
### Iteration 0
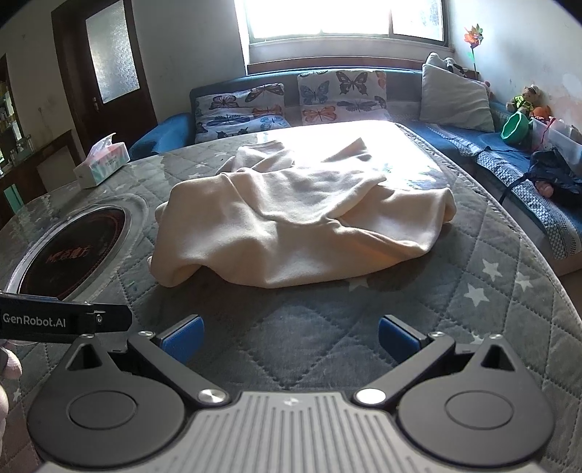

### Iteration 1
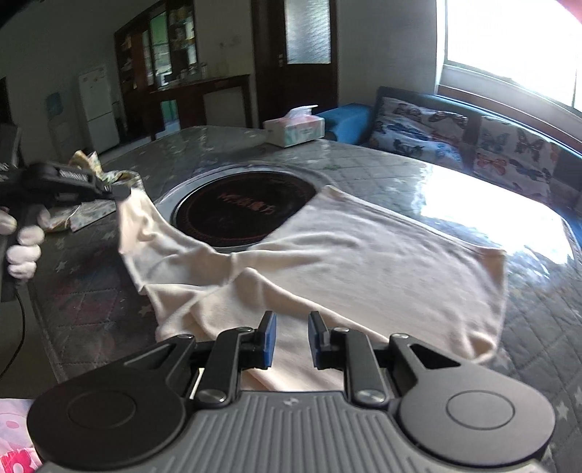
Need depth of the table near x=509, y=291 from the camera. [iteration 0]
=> 0.176 m
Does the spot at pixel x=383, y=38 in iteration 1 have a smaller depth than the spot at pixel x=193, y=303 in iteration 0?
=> no
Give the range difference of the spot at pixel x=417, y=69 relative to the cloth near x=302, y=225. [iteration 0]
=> 1.585 m
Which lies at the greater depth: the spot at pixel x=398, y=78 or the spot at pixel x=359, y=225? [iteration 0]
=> the spot at pixel x=398, y=78
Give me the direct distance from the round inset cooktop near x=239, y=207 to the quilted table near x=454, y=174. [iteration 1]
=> 0.442 m
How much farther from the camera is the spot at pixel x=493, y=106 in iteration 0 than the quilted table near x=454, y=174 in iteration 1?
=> 0.923 m
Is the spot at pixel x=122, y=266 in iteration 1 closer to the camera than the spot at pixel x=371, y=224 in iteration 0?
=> no
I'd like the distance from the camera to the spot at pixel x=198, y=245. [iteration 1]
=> 0.306 m
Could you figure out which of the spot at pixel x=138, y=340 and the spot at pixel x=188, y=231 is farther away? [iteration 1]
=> the spot at pixel x=188, y=231
